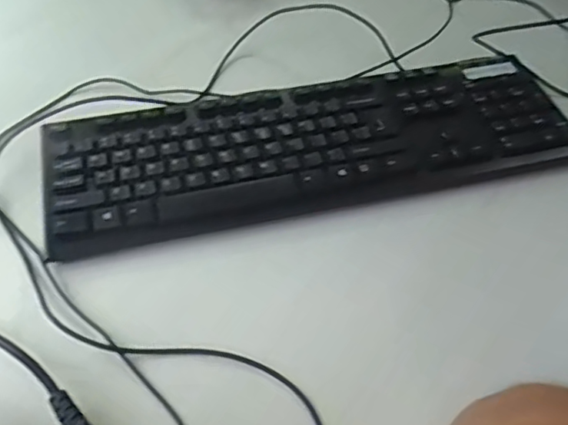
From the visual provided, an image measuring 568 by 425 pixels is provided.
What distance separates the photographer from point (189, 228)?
1.460 ft

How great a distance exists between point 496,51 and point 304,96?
0.671ft

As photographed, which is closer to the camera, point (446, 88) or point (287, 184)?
point (287, 184)

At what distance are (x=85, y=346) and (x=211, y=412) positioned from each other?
0.303ft

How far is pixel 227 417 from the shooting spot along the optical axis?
366 mm

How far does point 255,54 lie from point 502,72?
0.780 feet

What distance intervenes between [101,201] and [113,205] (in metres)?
0.010

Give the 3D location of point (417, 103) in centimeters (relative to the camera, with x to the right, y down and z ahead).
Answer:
(11.7, -9.5, 52.3)

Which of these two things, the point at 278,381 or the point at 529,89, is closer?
the point at 278,381

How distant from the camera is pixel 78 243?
1.424ft

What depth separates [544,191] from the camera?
1.661ft

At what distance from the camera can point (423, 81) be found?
1.766 ft

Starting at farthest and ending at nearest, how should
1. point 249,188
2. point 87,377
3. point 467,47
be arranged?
point 467,47 > point 249,188 > point 87,377

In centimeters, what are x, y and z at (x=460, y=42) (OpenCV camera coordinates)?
(17.0, -16.3, 57.5)

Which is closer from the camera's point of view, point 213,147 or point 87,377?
point 87,377

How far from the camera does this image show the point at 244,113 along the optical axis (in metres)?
0.514

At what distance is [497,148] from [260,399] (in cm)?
28.2

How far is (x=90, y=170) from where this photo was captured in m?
0.468

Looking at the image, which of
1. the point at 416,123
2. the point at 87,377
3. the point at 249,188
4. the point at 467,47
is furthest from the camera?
the point at 467,47

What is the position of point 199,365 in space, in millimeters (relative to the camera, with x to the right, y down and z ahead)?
(-54, 98, 385)

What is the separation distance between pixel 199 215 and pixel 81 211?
3.38 inches

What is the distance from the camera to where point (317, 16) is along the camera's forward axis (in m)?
0.552

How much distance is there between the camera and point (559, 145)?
1.650ft
